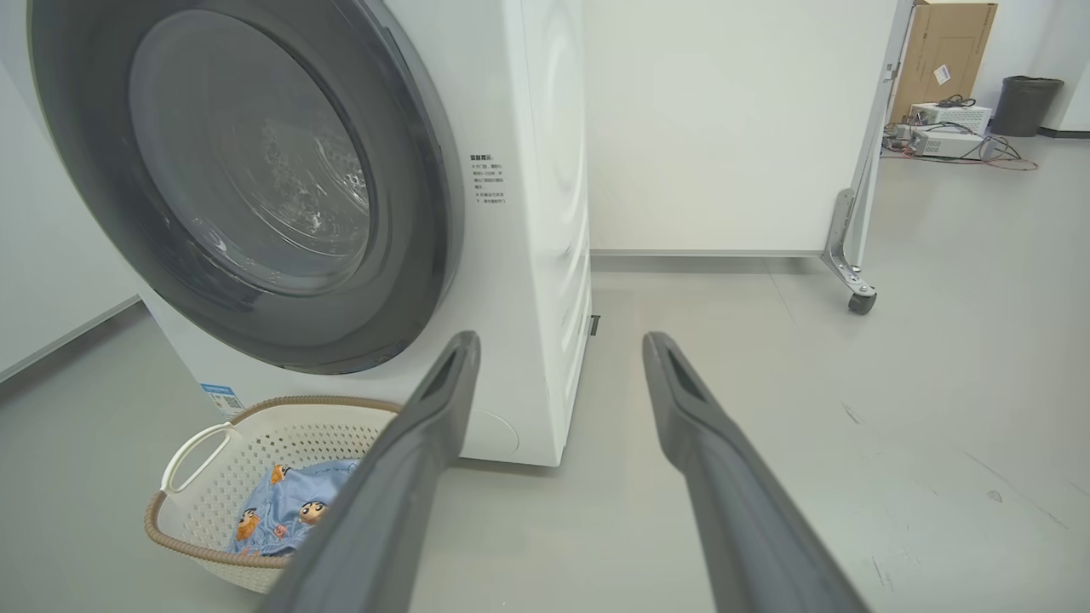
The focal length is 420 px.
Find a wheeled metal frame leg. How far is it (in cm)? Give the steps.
Position in the image: (834, 258)
Edge pixels: (834, 207), (856, 312)
Apparent size = sqrt((856 - 834)^2 + (312 - 207)^2) = 107 px
Physical size ≈ 24.5 cm
Depth = focal length * physical size / apparent size = 420 * 24.5 / 107 = 96.2 cm
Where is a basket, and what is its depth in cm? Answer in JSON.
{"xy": [296, 431], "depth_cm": 60.8}
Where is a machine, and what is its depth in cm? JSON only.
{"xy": [324, 150], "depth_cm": 44.1}
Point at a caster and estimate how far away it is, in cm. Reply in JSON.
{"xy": [861, 303], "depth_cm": 88.2}
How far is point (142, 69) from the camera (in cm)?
39.9
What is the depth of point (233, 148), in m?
0.46
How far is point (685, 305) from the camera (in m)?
0.98
